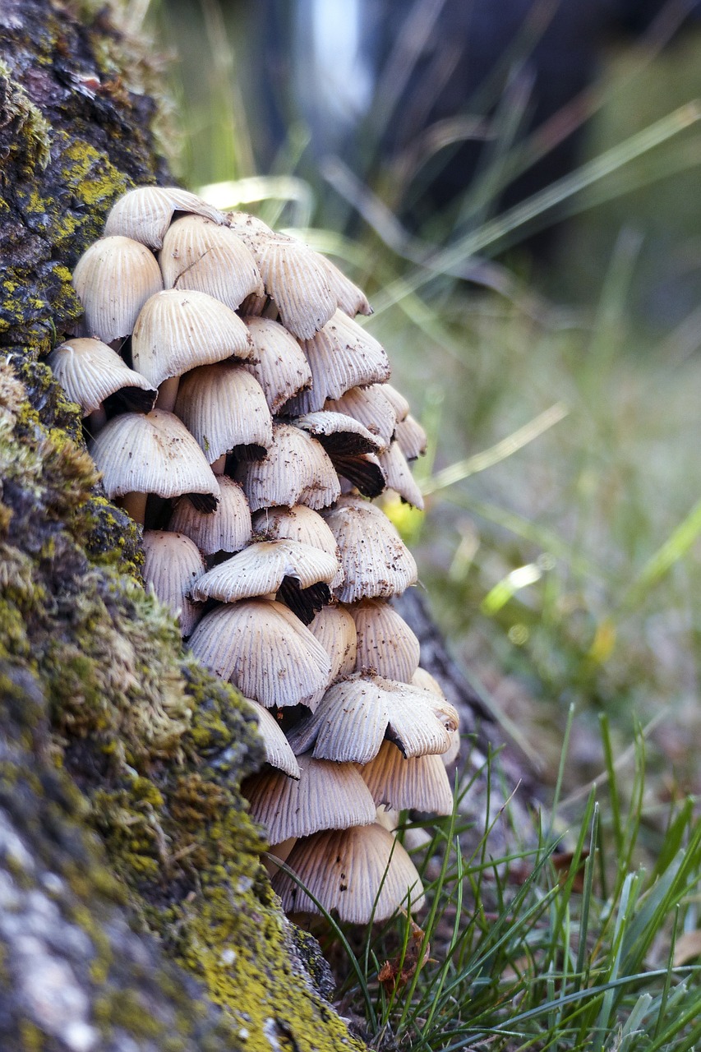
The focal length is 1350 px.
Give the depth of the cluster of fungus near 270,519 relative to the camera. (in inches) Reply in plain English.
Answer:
I'd estimate 9.9 inches.
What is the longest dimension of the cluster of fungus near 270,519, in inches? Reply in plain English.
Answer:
It's 5.4 inches long.
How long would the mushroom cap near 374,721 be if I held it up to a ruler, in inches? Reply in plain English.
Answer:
1.2 inches, roughly.
